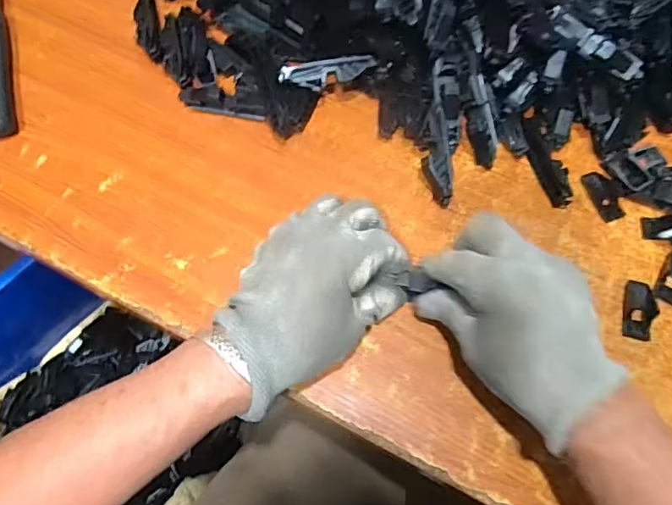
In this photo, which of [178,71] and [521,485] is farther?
[178,71]

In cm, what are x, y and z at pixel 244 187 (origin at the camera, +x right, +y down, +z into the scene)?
(-7.1, -5.0, 40.0)

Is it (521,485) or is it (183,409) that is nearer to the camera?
(183,409)

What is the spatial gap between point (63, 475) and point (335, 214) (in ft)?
0.667

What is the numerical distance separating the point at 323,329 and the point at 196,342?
7.4 cm

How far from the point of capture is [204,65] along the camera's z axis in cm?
43.1

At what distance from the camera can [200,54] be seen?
42.7cm

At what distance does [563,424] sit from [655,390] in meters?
0.120

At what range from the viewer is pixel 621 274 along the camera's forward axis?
0.382 m

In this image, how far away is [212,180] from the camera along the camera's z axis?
0.400 meters

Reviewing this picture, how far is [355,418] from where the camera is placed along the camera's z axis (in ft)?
1.110

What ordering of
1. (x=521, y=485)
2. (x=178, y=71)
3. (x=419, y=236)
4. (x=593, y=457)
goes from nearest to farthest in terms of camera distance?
1. (x=593, y=457)
2. (x=521, y=485)
3. (x=419, y=236)
4. (x=178, y=71)

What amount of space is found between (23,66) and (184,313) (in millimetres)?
267

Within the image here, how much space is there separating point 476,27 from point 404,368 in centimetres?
27.5

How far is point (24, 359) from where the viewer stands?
806 mm

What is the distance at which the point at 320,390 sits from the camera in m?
0.344

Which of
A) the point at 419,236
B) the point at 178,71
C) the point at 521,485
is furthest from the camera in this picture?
the point at 178,71

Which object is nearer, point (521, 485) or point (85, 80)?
point (521, 485)

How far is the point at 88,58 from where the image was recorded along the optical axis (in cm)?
44.3

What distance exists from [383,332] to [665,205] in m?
0.240

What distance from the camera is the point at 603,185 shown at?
40.6 centimetres

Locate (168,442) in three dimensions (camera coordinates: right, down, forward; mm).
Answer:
(-89, 100, 281)

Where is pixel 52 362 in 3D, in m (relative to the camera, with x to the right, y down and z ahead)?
(-0.429, 0.165, 0.798)
